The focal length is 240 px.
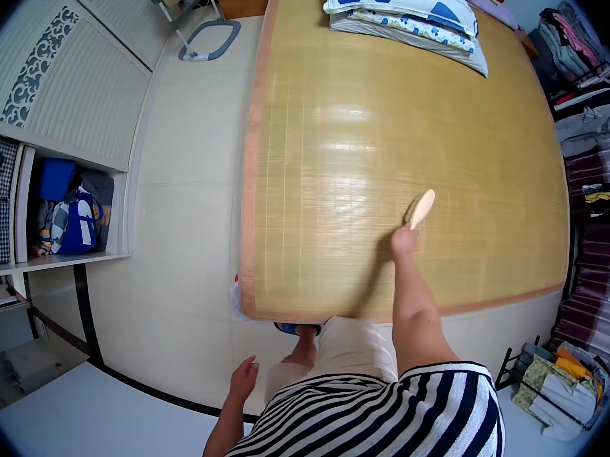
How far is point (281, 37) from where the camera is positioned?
67.0 centimetres

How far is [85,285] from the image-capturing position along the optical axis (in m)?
1.142

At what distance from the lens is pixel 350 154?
0.692 metres

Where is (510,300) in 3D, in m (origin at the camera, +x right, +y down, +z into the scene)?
(0.755, 0.260, 0.580)

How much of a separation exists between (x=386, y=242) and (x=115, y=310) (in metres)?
1.754

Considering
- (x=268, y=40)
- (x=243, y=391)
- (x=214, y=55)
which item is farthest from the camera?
(x=214, y=55)

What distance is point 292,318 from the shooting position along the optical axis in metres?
0.702

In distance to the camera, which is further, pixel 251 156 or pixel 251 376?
pixel 251 156

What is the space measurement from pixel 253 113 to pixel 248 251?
1.464ft

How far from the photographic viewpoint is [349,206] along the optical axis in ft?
2.291

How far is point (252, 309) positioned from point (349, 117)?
0.686 meters

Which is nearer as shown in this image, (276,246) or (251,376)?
(251,376)

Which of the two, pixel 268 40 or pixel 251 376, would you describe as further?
pixel 268 40

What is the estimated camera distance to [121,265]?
1.148m

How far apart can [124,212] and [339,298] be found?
128.5 centimetres

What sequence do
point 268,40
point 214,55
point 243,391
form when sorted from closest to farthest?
point 243,391 → point 268,40 → point 214,55

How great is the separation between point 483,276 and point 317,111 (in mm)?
852

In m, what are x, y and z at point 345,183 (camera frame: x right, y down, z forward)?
(0.123, -0.136, 0.697)

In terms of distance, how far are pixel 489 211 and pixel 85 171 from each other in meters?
1.876

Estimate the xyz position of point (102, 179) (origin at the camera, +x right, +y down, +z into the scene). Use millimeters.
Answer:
(-1139, -284, 932)

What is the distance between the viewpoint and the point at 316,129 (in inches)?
27.21

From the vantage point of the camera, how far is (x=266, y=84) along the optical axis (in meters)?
0.689

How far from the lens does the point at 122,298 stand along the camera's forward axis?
3.850ft
